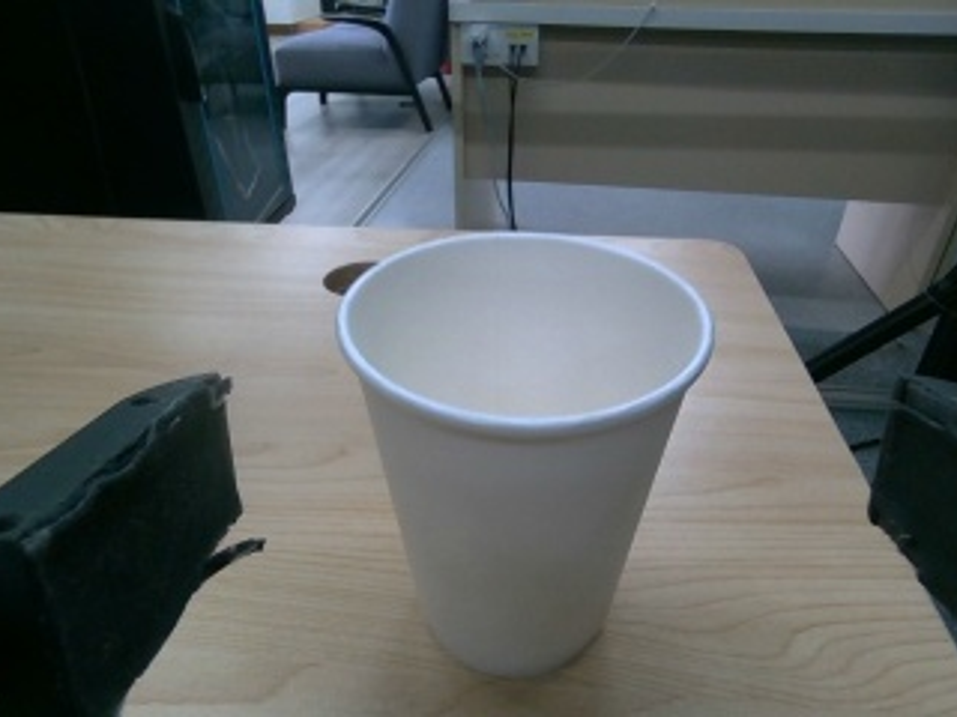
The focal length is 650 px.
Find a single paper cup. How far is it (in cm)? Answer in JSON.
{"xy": [524, 449], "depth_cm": 12.5}
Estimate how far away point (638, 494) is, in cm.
15.5
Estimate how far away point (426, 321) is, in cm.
18.5
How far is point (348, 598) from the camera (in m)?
0.21
